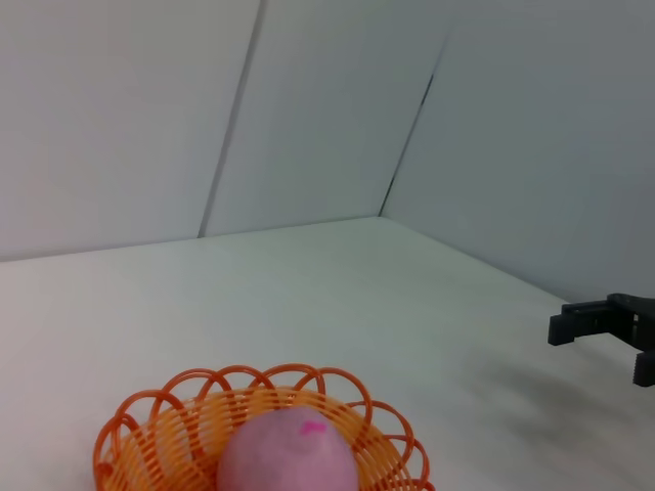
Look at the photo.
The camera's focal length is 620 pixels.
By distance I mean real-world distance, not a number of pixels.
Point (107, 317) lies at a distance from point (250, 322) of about 4.3in.
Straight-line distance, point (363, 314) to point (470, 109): 16.6in.
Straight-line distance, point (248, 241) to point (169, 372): 10.9in.
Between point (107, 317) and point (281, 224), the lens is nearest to point (107, 317).
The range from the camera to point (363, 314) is 22.6in.
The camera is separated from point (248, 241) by 25.7in.
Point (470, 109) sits 34.1in from the camera.
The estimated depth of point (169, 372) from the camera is 15.4in.
